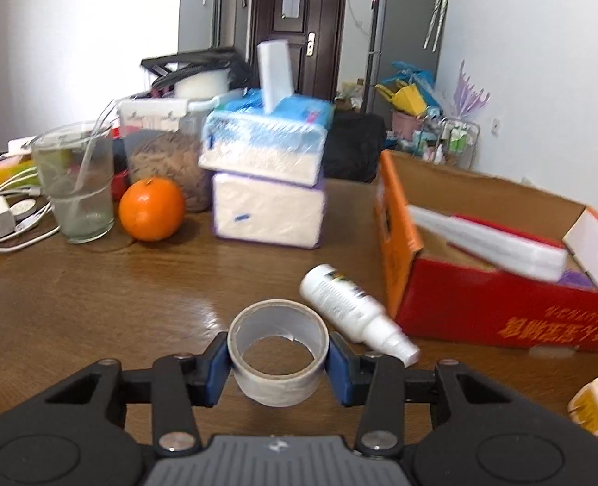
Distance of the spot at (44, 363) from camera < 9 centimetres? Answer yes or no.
no
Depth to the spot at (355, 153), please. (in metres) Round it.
Approximately 1.55 metres.
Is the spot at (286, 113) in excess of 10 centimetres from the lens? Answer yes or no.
yes
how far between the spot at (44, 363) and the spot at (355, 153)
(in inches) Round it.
That's roughly 60 inches.
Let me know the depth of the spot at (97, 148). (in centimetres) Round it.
It's about 28 centimetres away.
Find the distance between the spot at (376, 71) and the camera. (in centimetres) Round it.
About 257 centimetres.
